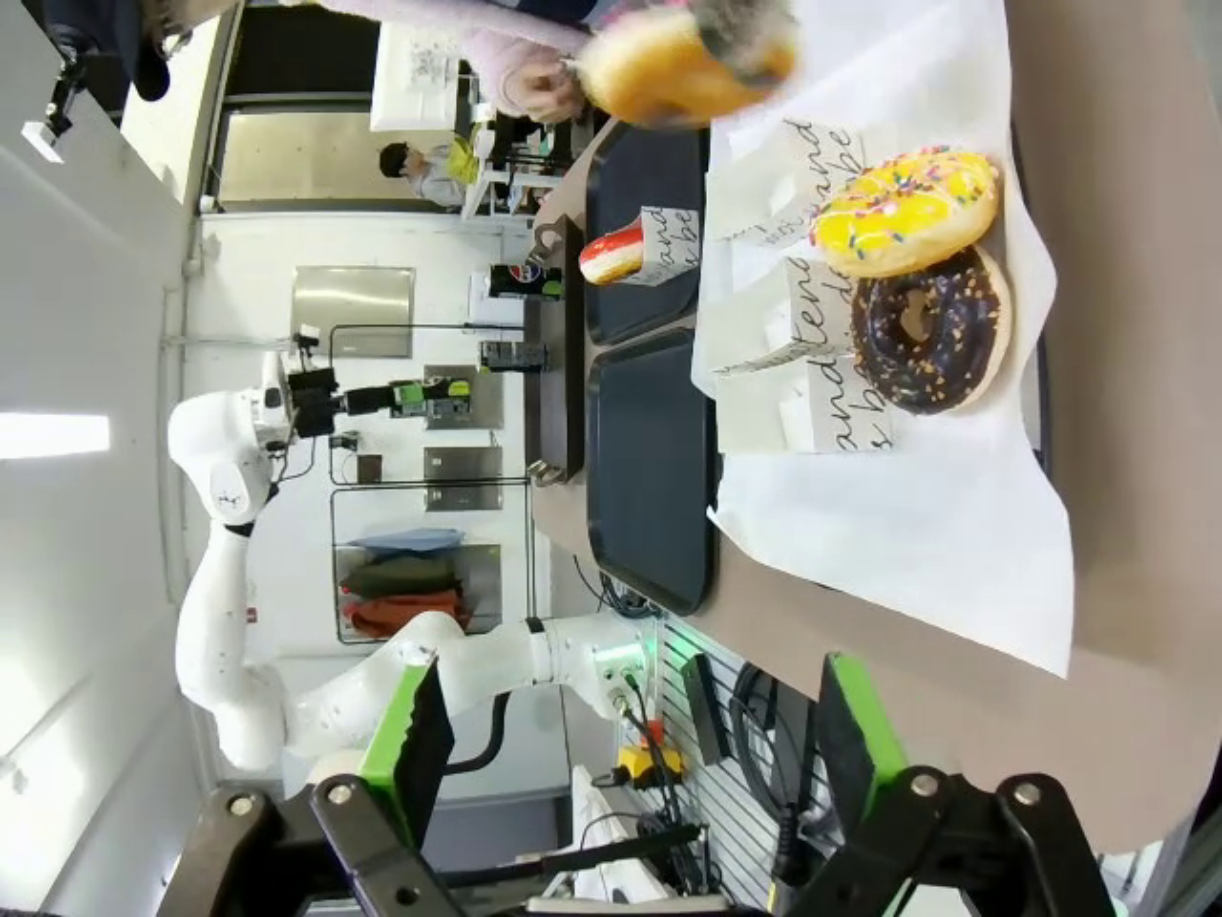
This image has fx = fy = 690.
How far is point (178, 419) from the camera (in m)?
0.777
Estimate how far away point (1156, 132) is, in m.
0.189
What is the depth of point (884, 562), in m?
0.345
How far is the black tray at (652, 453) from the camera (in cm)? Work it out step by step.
Physical size ≈ 26.3 cm
Edges: (649, 337), (653, 601)
Apparent size = √((653 - 649)² + (601 - 337)²) = 264 px
Distance from the camera = focal length × physical size / apparent size = 690 × 26.3 / 264 = 68.7 cm
